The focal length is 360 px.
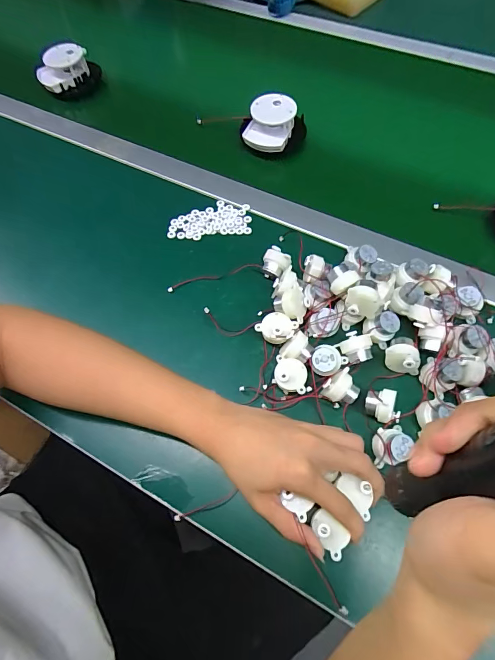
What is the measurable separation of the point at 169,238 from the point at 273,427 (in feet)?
0.944

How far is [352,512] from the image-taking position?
11.39 inches

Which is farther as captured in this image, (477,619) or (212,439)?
(212,439)

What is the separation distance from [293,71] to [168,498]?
758 mm

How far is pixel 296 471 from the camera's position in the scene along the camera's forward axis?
0.286m

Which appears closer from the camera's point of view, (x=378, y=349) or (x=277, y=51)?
(x=378, y=349)

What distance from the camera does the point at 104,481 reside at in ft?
1.583

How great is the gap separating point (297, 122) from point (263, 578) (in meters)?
0.622

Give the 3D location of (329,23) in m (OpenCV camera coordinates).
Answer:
(0.157, -0.588, 0.697)

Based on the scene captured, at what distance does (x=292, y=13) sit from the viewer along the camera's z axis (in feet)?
2.317

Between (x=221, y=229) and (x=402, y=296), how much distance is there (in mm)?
237

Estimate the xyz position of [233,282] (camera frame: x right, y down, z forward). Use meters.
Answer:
(-0.017, -0.057, 0.437)

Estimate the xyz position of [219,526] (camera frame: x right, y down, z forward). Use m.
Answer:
(-0.025, 0.178, 0.329)

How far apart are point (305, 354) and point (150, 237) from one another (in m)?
0.261

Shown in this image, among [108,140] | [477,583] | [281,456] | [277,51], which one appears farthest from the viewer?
[277,51]

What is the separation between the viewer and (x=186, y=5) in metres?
0.770

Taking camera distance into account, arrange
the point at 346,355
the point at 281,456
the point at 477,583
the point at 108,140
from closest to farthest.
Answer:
1. the point at 477,583
2. the point at 281,456
3. the point at 346,355
4. the point at 108,140

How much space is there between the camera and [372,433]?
0.354m

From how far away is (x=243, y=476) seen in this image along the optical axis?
1.026ft

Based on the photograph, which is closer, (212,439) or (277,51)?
(212,439)

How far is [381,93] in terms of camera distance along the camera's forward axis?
0.625m

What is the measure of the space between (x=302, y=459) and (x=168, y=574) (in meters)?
0.286

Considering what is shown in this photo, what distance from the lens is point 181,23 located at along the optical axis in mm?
795
